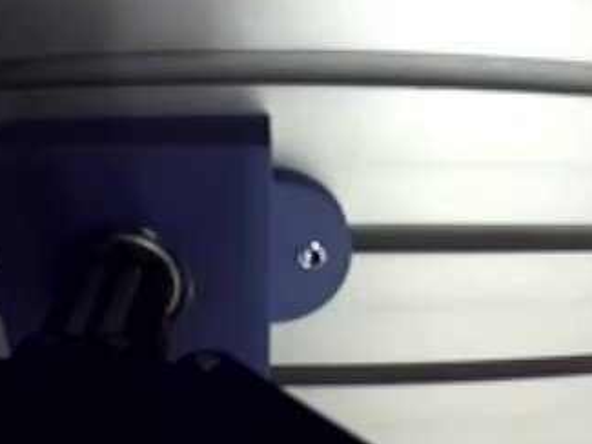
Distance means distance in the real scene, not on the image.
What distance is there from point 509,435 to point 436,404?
0.115 ft

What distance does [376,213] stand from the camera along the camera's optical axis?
19.8 centimetres

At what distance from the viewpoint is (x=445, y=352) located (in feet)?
0.73

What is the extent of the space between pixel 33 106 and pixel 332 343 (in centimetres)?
11.5

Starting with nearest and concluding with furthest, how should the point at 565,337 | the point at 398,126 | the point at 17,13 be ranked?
the point at 17,13, the point at 398,126, the point at 565,337

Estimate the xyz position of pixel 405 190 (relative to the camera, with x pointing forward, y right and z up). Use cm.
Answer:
(19.6, 3.1, 0.9)

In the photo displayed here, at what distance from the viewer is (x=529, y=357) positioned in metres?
0.23

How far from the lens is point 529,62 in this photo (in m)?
0.19

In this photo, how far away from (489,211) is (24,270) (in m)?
0.13

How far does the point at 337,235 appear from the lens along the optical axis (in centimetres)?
19.1

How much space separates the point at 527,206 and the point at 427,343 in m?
0.05

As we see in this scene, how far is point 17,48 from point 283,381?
13.4 cm

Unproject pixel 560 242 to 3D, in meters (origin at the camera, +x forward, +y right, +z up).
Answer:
(0.209, 0.083, -0.006)

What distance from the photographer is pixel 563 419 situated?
0.24 m

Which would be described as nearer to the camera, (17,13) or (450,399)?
(17,13)

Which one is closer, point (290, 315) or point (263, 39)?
point (263, 39)

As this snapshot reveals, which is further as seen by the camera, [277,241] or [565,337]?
[565,337]

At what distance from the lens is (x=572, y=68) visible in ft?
0.62

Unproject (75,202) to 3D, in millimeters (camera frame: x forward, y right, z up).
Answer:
(168, -55, 5)

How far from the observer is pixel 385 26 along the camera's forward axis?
0.572 ft

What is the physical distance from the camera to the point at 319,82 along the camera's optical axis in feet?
0.60

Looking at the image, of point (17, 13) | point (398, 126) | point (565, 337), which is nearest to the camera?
point (17, 13)

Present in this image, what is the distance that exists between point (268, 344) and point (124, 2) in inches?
3.88
